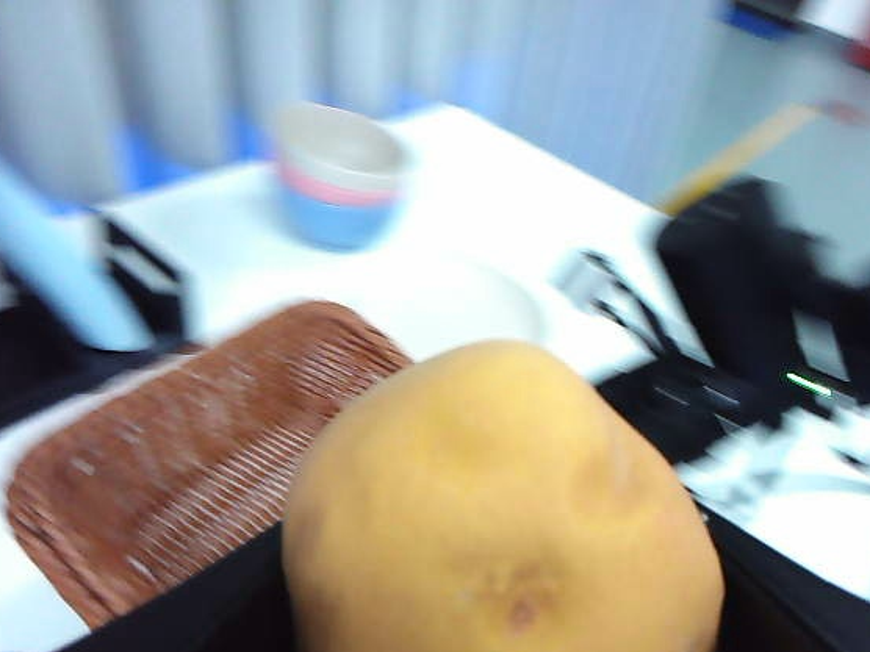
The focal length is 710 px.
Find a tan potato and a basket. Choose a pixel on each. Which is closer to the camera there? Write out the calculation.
Tan potato: at (496, 555), depth ≈ 7.9 cm
Basket: at (177, 454), depth ≈ 45.9 cm
Comparison: 7.9 < 45.9
Closer to the camera: tan potato
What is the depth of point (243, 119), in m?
0.870
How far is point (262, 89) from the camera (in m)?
0.866
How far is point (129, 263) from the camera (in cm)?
61.1
